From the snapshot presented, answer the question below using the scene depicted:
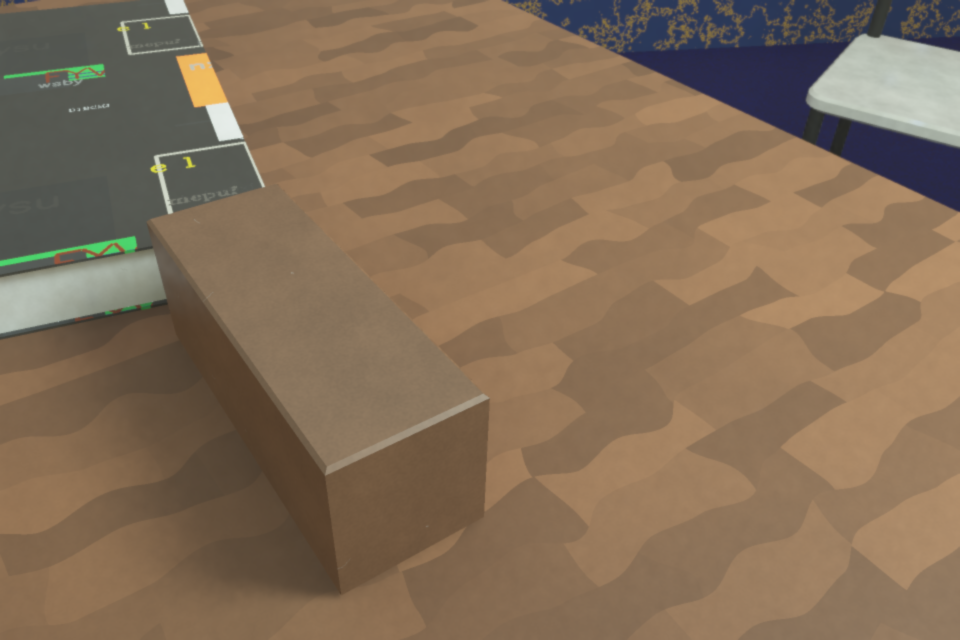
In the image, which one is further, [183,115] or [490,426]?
[183,115]

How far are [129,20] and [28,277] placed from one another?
0.715ft

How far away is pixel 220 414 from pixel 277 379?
0.202 feet

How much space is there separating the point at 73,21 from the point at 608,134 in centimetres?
27.3

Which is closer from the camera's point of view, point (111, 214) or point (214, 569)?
point (214, 569)

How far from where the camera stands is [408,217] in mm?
325

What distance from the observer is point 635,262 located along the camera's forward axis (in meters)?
0.305

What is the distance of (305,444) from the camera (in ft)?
0.565

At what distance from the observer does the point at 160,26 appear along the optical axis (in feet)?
1.357

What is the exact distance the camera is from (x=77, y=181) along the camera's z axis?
0.293 metres

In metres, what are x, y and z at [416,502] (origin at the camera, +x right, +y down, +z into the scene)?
(-0.015, 0.042, 0.190)

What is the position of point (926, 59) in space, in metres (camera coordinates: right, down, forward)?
(0.907, -0.529, 1.682)

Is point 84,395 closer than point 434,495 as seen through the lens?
No

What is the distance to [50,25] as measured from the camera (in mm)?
410

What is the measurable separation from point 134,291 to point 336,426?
0.131 meters

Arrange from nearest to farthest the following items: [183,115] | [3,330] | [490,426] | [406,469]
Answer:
[406,469], [490,426], [3,330], [183,115]

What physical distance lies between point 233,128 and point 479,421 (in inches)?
7.79

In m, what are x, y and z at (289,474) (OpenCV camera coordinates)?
(-0.045, 0.036, 0.194)

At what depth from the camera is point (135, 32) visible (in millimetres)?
406

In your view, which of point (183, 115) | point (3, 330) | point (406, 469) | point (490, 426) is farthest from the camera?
point (183, 115)

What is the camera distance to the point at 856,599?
0.197 metres

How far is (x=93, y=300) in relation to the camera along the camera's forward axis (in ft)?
0.880

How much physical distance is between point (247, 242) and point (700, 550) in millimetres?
145
